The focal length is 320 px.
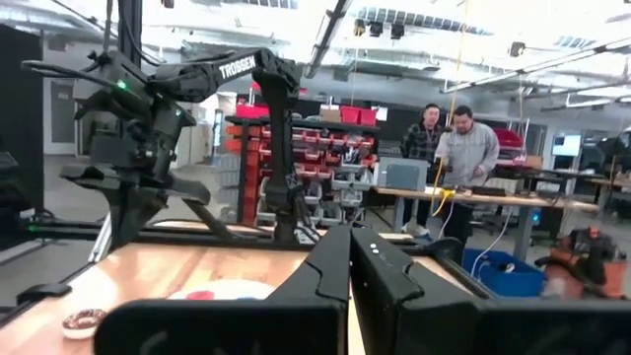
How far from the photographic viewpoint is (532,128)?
15.868 feet

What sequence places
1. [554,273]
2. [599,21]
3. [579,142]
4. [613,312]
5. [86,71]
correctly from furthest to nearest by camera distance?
1. [579,142]
2. [599,21]
3. [554,273]
4. [86,71]
5. [613,312]

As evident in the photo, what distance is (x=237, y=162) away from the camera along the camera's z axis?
2.56 metres

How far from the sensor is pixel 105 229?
0.63m

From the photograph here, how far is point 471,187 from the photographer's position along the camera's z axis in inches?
98.79

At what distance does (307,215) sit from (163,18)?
14.530 feet

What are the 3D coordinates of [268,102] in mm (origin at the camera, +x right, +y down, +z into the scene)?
(-104, -165, 685)

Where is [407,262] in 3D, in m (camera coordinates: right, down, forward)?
(0.020, 0.019, 0.071)

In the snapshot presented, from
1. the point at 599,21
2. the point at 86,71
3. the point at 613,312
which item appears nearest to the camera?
the point at 613,312

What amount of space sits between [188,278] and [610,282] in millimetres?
2867

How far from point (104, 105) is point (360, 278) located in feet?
1.36

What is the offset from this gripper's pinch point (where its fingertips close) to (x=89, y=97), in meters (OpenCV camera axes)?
(-0.276, -0.114, 0.259)

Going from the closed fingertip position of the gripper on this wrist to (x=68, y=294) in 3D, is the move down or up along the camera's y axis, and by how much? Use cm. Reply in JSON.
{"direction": "down", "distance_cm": 15.8}

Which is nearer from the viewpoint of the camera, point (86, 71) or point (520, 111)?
point (86, 71)

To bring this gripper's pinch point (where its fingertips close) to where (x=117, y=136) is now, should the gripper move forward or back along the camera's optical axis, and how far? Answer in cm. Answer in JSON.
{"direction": "forward", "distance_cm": 27.4}

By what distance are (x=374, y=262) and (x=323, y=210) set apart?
86.53 inches

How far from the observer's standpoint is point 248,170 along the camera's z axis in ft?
8.13

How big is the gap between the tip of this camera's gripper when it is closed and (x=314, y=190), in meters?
2.14

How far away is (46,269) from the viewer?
7.214ft

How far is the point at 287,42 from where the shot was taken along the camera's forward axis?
4.55 metres

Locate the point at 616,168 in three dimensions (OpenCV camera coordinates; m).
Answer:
(3.889, -0.136, 4.095)

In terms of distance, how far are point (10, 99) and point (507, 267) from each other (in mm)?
3758

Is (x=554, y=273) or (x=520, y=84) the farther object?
(x=520, y=84)

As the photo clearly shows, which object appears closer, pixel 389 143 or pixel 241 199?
pixel 241 199

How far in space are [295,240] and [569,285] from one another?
2549 mm

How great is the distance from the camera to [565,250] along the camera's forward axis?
2.44 metres

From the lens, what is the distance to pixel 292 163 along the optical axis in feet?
2.40
